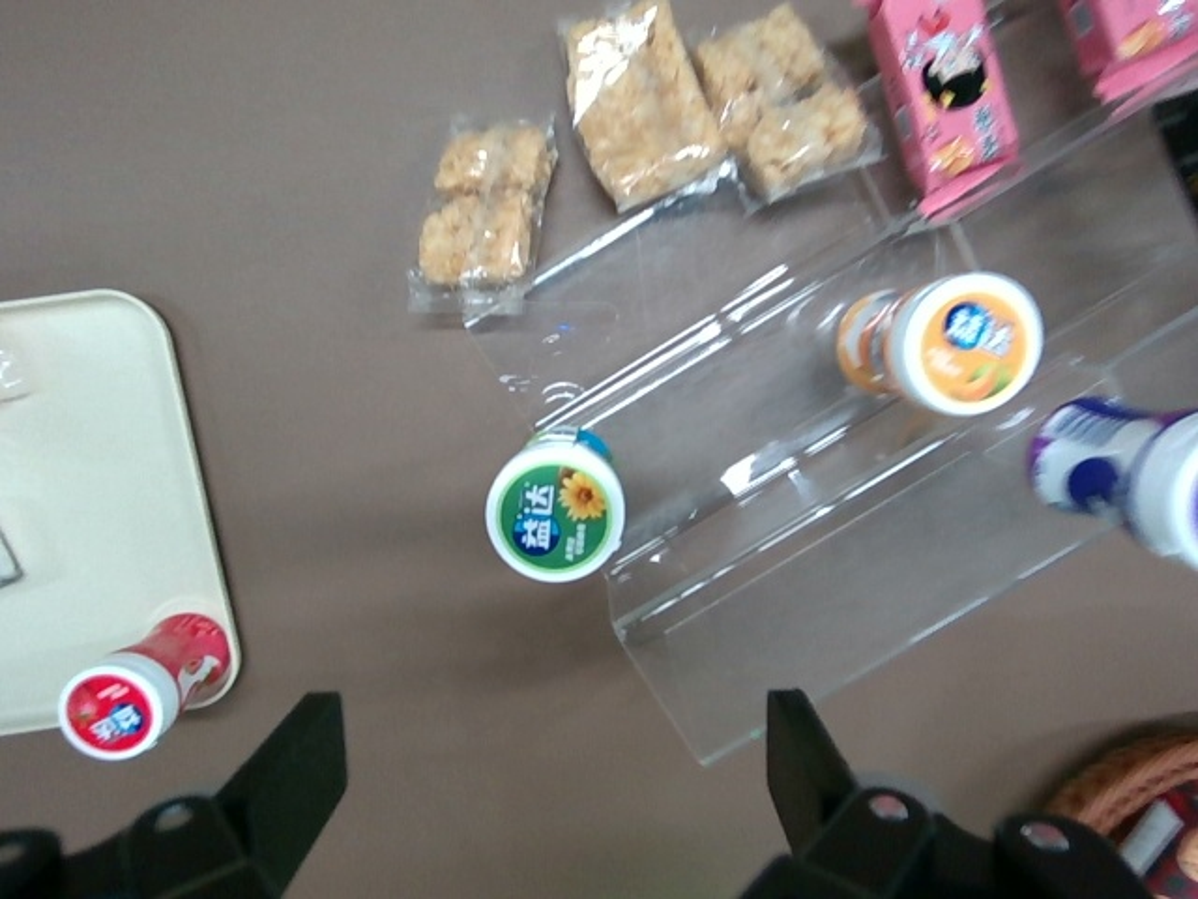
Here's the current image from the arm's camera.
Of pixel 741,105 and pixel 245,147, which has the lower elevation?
pixel 245,147
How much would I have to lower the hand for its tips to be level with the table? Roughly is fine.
approximately 30 cm
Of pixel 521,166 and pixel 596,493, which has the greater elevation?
pixel 596,493
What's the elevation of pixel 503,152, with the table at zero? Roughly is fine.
approximately 3 cm
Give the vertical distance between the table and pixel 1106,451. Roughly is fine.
approximately 19 cm
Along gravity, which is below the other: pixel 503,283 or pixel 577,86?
pixel 577,86
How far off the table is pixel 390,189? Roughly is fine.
approximately 0 cm
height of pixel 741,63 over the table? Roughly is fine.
approximately 3 cm
